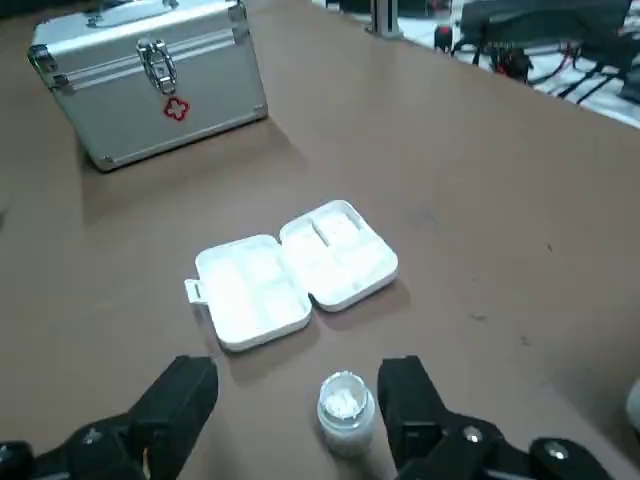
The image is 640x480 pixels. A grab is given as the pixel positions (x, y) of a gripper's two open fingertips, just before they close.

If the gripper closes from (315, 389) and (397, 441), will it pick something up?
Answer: Yes

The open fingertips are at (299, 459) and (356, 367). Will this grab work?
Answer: Yes

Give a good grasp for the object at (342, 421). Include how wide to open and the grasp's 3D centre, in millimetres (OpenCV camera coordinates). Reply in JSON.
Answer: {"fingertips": [[304, 430], [393, 412]], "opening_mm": 54, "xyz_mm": [15, 106, 229]}

